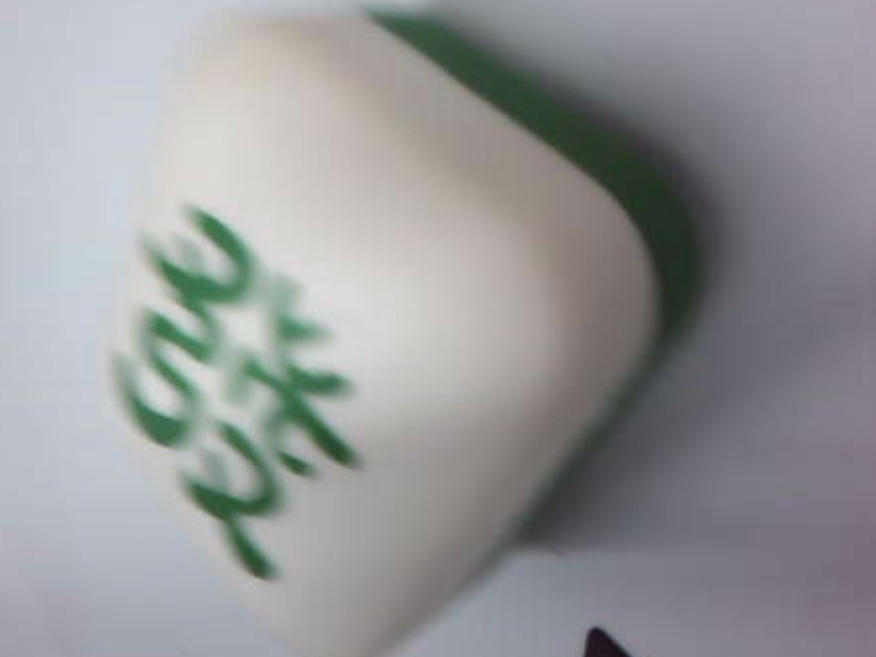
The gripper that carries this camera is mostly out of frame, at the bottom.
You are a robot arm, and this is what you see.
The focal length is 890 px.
Query: Which way is the mahjong from the gripper, left or right?
Result: Right
Query: What's the remaining forward stroke to the mahjong? Roughly is fine.
Result: 0.04 m
Query: up or down in the picture so the gripper points at the mahjong
Result: Up
